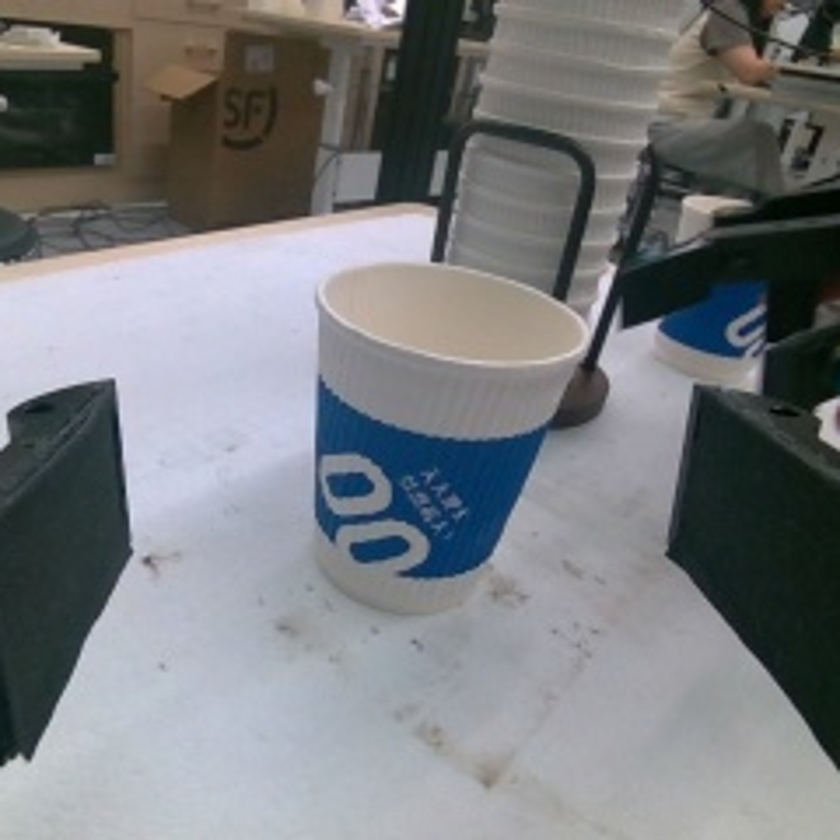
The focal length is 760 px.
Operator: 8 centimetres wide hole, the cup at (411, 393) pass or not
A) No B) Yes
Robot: B)
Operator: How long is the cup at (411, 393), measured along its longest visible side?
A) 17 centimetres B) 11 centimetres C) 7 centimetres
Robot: B)
